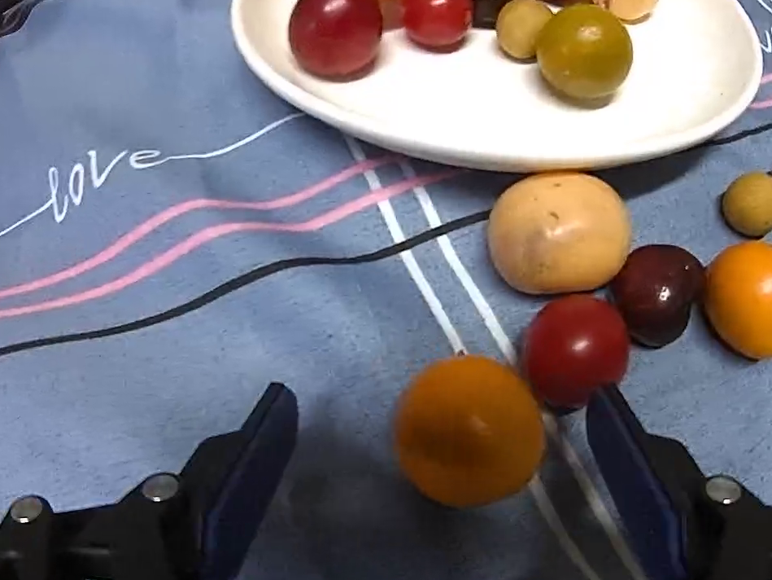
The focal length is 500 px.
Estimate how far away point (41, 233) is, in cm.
16.3
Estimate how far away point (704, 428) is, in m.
0.14
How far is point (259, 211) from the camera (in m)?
0.17
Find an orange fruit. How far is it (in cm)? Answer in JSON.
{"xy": [469, 430], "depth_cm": 10.9}
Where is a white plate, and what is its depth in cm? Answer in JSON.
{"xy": [685, 108], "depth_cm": 19.2}
